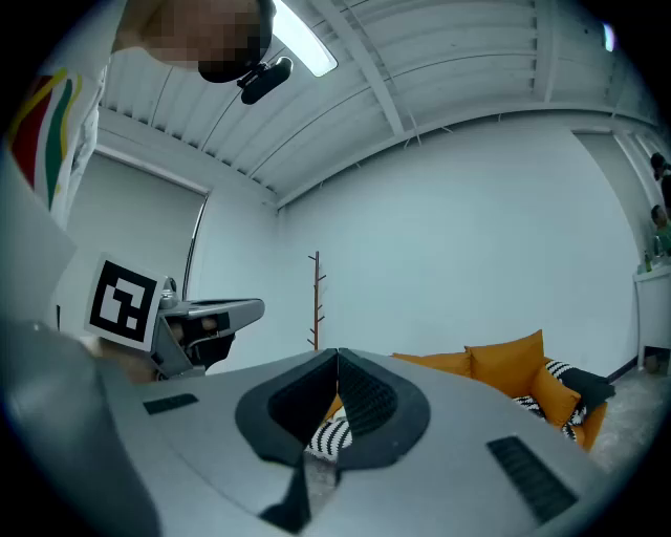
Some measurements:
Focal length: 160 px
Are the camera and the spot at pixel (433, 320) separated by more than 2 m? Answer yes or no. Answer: no
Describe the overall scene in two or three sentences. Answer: A wide-angle view shows a room with plain white walls, a ribbed white ceiling and a bright light. An orange sofa with cushions and a black-and-white patterned cloth sits on the right, and a slim wooden stand with pegs is near the middle. A person with a blurred face leans in from the upper left, near a second gripper-like device carrying a black-and-white square marker.
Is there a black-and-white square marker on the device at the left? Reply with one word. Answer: Yes
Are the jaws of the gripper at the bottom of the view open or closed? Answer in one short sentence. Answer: The gripper's jaws are closed, with their tips together.
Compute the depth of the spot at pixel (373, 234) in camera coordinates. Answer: 1.42 m
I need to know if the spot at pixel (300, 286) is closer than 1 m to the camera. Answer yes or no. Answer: no
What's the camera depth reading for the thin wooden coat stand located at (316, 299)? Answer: 1.44 m
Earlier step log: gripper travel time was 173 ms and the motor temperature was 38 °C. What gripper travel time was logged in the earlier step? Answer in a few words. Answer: 173 ms
